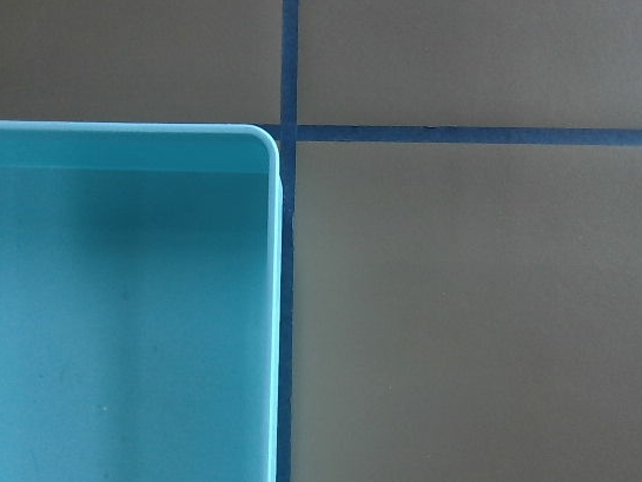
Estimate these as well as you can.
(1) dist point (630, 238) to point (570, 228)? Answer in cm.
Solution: 4.0 cm
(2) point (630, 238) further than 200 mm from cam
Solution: yes
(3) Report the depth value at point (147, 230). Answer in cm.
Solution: 35.3 cm
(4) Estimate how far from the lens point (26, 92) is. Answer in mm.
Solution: 357 mm
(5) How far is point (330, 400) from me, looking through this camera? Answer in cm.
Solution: 35.3 cm
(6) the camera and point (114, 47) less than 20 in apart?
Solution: yes
